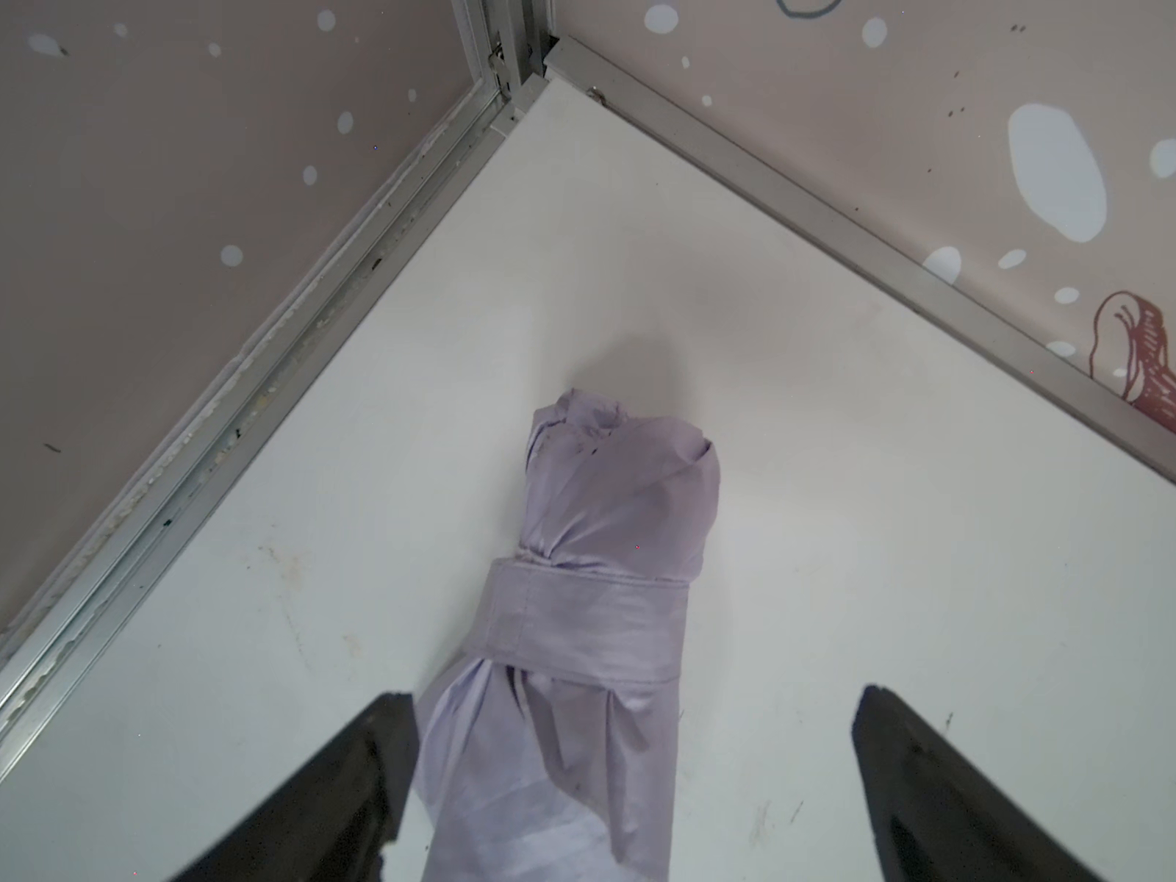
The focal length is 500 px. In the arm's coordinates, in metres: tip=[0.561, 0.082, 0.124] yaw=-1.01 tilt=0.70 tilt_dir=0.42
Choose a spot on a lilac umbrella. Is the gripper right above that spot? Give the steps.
Lilac umbrella: at (550, 724)
Where the gripper would land: (617, 656)
Gap right in the image ~ -0.019 m
Gap up in the image ~ -0.020 m
Image right, in the arm's axes = (cos(yaw), sin(yaw)) = (cos(-1.01), sin(-1.01)) = (0.532, -0.847)
Image up, in the arm's axes = (-sin(yaw), cos(yaw)) = (0.847, 0.532)
Move = gap right * image right + gap up * image up = -0.019 * (0.532, -0.847) + (-0.020) * (0.847, 0.532) = (-0.027, 0.005) m
New position = tip + move = (0.561, 0.082) + (-0.027, 0.005) = (0.534, 0.087) m
Distance to move = sqrt((-0.027)**2 + 0.005**2) = 0.027 m
Lined up (within 0.02 m)? 0.027 >= 0.02, so no
